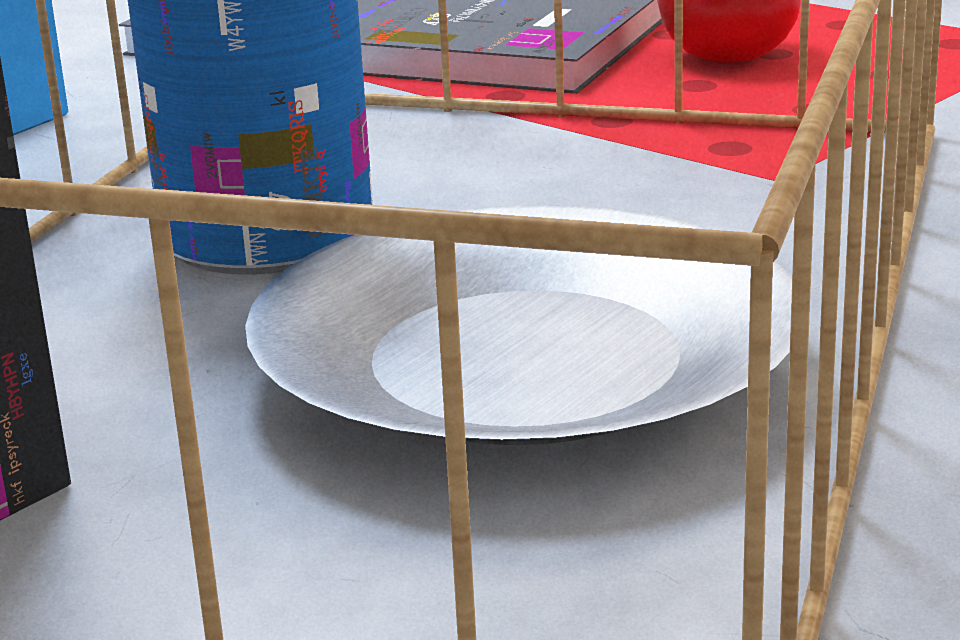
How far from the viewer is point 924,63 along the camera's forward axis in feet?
1.966

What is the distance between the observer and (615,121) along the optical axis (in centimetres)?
69.2

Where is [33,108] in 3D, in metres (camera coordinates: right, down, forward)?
(-0.186, -0.088, 0.715)

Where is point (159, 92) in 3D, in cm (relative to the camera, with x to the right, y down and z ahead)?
(-10.2, -7.2, 54.6)

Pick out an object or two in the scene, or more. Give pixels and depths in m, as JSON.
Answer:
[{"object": "plate", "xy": [516, 333], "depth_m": 0.506}]

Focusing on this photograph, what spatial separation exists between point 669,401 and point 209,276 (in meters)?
0.188

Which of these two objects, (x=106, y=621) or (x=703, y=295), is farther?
(x=703, y=295)

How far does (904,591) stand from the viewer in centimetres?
38.4

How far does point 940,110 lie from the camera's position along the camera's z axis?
687mm

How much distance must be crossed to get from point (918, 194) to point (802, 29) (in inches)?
3.79

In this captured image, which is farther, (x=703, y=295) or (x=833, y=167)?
(x=703, y=295)

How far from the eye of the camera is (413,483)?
1.433ft

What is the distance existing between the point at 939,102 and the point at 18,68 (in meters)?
0.376

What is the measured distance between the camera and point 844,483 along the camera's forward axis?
415 mm

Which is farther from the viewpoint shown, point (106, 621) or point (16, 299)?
point (16, 299)

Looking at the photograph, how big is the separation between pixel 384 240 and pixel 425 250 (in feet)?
0.044

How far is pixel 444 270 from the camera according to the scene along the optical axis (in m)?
0.263

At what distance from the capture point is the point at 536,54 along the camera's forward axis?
2.396 feet
